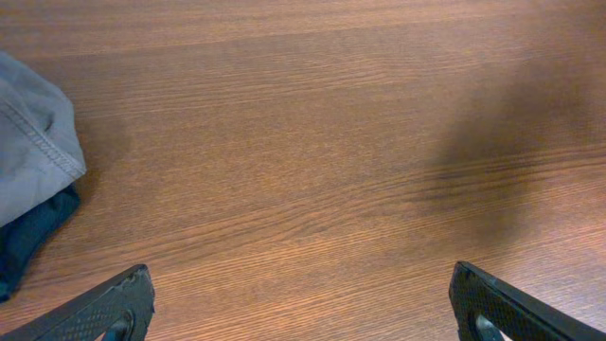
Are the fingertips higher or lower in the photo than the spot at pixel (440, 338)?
higher

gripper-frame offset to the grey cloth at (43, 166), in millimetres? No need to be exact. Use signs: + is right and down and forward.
(-214, 34, 154)

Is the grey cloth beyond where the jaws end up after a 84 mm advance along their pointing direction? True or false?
true

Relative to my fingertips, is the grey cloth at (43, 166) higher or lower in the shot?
higher

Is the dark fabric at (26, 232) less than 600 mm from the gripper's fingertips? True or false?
true

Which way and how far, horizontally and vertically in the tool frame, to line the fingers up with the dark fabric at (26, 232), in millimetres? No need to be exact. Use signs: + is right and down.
(-231, 85)

